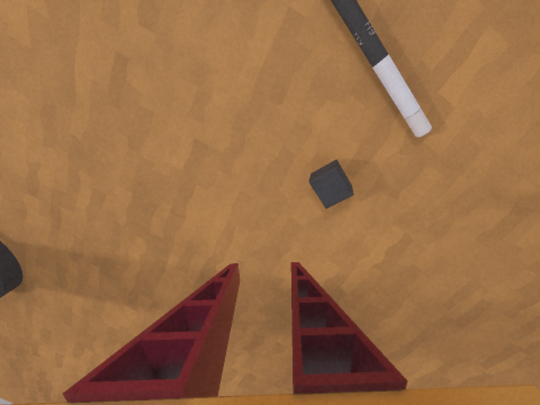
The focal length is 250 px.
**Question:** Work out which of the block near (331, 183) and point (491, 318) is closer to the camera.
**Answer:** block near (331, 183)

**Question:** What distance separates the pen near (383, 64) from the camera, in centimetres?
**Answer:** 12.7

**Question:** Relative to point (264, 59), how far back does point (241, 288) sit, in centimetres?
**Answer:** 8.7

